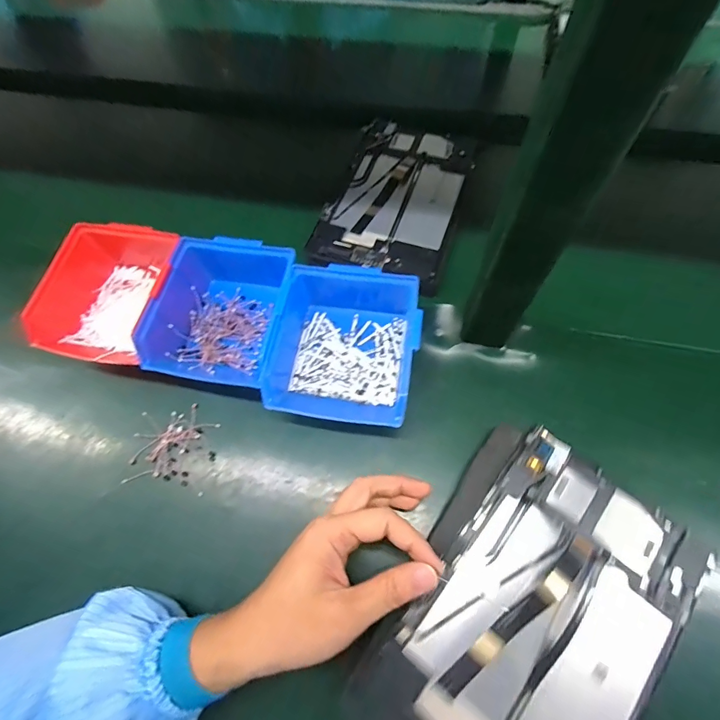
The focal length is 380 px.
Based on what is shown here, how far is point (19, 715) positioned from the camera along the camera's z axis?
0.709ft

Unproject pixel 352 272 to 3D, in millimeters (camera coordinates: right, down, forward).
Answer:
(-7, -81, 355)

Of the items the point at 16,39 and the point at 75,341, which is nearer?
the point at 75,341

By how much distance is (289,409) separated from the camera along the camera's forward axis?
0.338m

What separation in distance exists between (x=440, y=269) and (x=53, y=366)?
0.434 metres

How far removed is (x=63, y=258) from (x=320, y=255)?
0.843ft

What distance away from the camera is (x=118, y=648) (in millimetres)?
232

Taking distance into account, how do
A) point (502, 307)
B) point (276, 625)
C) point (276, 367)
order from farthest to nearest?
point (276, 367)
point (502, 307)
point (276, 625)

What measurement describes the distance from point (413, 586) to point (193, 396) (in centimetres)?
26.4

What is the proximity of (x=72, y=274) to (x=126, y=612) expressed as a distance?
12.88 inches

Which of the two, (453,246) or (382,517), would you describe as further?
(453,246)

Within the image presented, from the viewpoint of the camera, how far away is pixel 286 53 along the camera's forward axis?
117.7cm

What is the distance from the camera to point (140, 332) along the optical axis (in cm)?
34.5

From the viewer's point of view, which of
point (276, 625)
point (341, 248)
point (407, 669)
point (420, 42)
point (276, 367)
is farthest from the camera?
point (420, 42)

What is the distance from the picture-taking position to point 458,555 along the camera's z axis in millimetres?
289

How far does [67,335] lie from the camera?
0.407 meters

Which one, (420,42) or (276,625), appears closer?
(276,625)

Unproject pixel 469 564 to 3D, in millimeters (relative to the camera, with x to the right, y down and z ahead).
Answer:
(82, 153, 287)

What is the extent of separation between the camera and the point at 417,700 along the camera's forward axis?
0.831 feet

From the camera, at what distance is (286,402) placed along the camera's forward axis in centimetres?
35.0

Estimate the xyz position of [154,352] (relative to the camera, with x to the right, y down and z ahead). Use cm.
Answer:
(-19.3, -0.7, 36.2)

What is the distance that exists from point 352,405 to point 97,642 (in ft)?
0.778

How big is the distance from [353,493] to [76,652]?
0.623 ft
